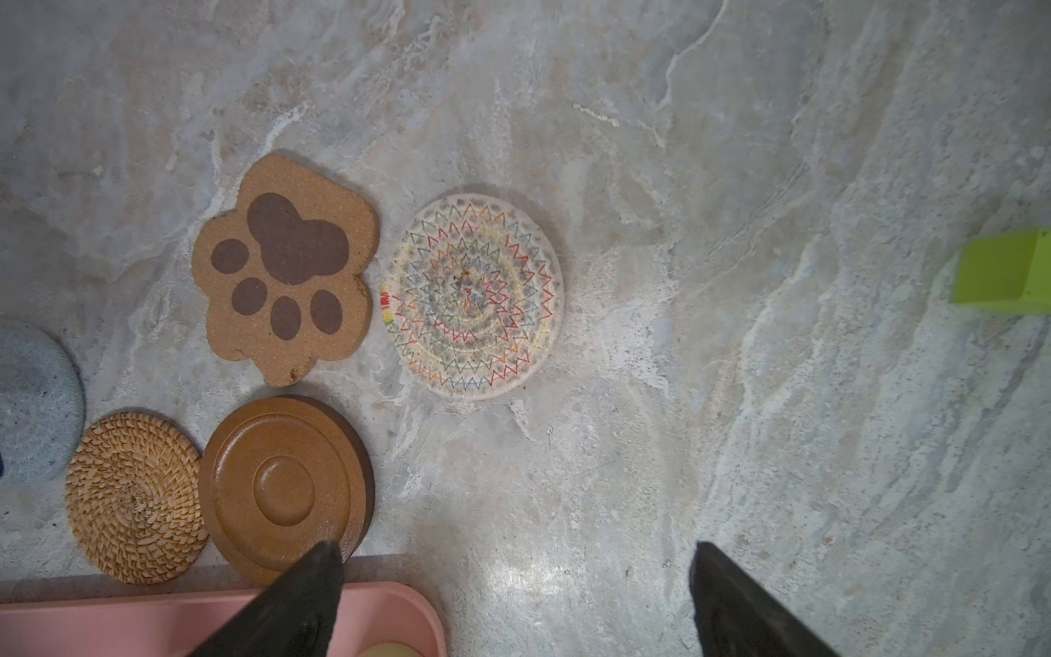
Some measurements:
**To slide the wooden disc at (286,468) toward the centre of the photo, which side of it should I push, right or left? Answer in JSON.**
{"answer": "left"}

**Were the photo reflected across its vertical midline, where would the wooden disc end up, left or right? Answer in JSON.**
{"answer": "right"}

**To tow the paw coaster at (282,254) closer to the centre of the photo, which side of it should the rope be tied to, left or right? Answer in JSON.**
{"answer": "right"}

